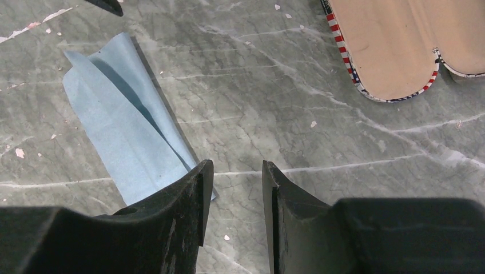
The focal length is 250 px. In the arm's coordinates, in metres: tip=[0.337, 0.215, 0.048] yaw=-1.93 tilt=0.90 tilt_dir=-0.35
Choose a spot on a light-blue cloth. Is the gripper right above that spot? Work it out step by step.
Light-blue cloth: at (118, 105)
Going straight down, the gripper lands at: (240, 162)
Offset right in the image ≈ -0.093 m
Offset up in the image ≈ 0.042 m
Image right, in the arm's axes = (cos(yaw), sin(yaw)) = (cos(-1.93), sin(-1.93)) = (-0.352, -0.936)
Image up, in the arm's axes = (-sin(yaw), cos(yaw)) = (0.936, -0.352)
Move = offset right × image right + offset up × image up = -0.093 × (-0.352, -0.936) + 0.042 × (0.936, -0.352) = (0.072, 0.072) m
New position = tip + move = (0.337, 0.215) + (0.072, 0.072) = (0.409, 0.287) m
Length of the move = √(0.072² + 0.072²) = 0.102 m
Lined up (within 0.02 m)? 0.102 ≥ 0.02, so no
